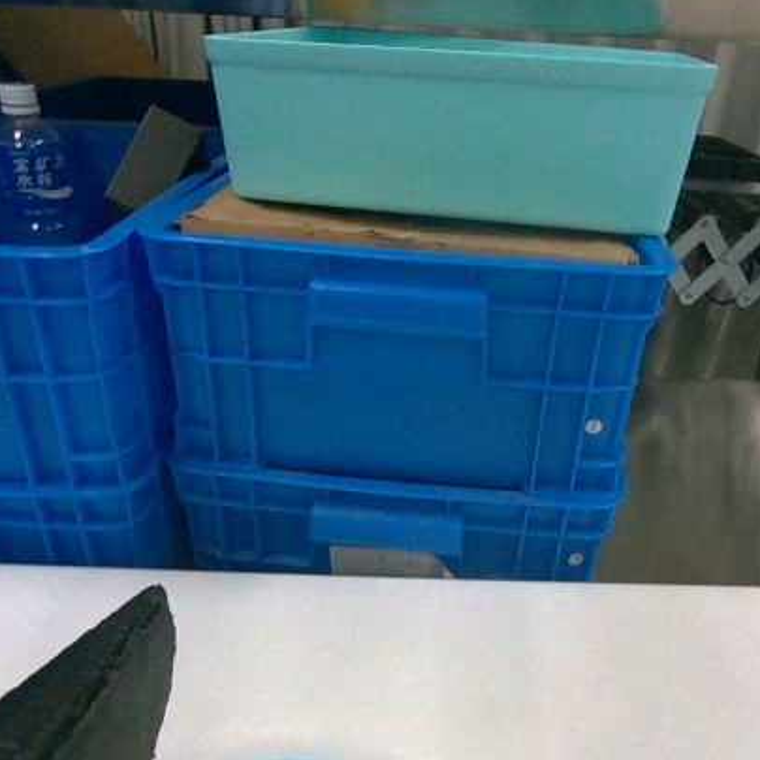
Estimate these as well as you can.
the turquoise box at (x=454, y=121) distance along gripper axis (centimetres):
42.5
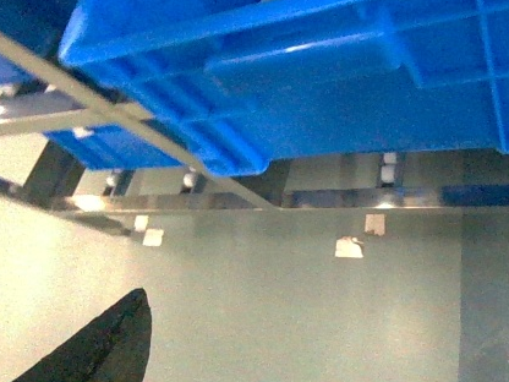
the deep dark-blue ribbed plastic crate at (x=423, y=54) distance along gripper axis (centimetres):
18.3
